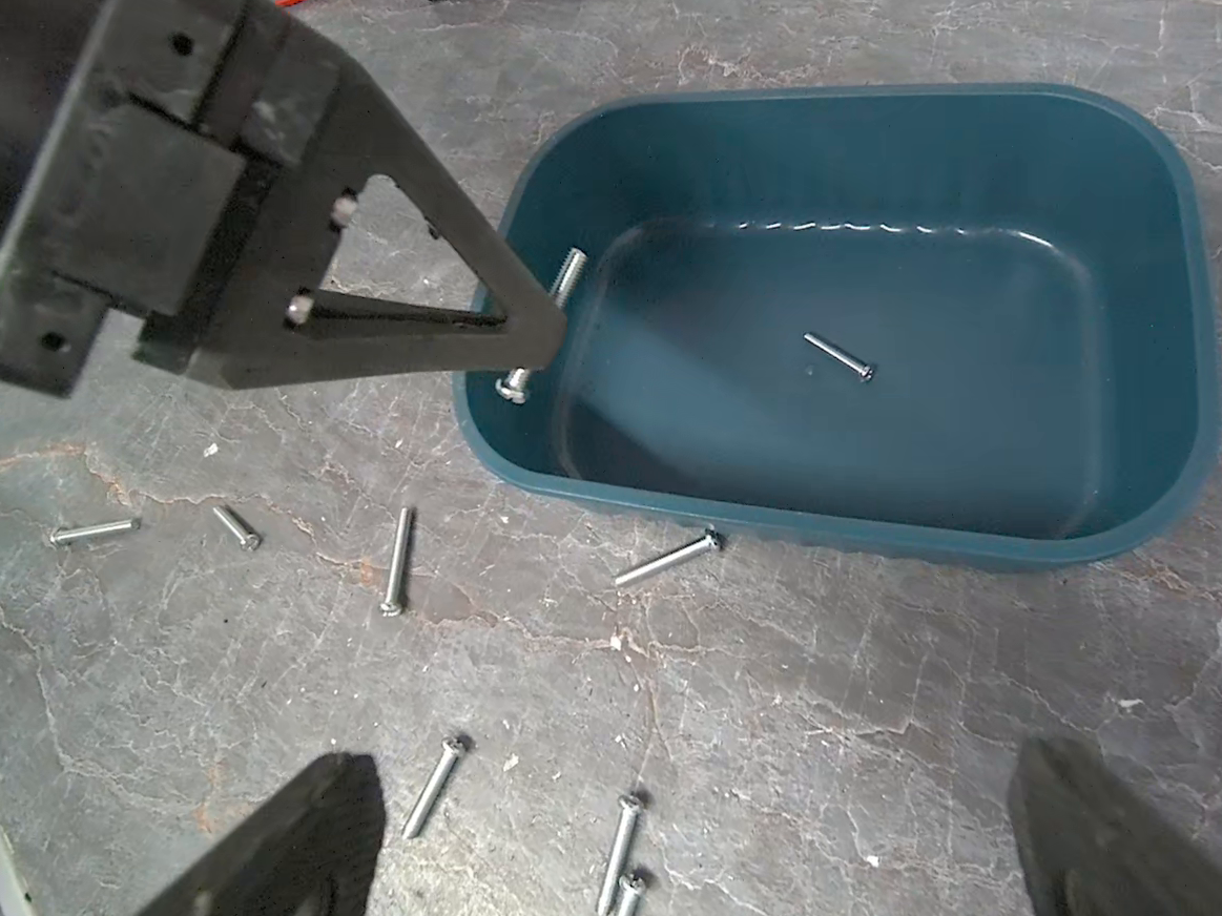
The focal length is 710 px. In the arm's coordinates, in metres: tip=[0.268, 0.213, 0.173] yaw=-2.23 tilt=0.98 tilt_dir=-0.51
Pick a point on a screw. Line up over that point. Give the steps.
Screw: pixel (454, 745)
Spot straight below the gripper: (799, 817)
Error right in the picture ≈ -0.127 m
Error up in the picture ≈ 0.020 m
Picture right, in the arm's axes = (cos(yaw), sin(yaw)) = (cos(-2.23), sin(-2.23)) = (-0.612, -0.790)
Picture up, in the arm's axes = (-sin(yaw), cos(yaw)) = (0.790, -0.612)
Move = error right * picture right + error up * picture up = -0.127 * (-0.612, -0.790) + 0.020 * (0.790, -0.612) = (0.094, 0.088) m
Target = tip + move = (0.268, 0.213) + (0.094, 0.088) = (0.362, 0.301) m
Length of the move = sqrt(0.094^2 + 0.088^2) = 0.129 m
Lined up before moving (within 0.02 m)? 0.129 >= 0.02, so no
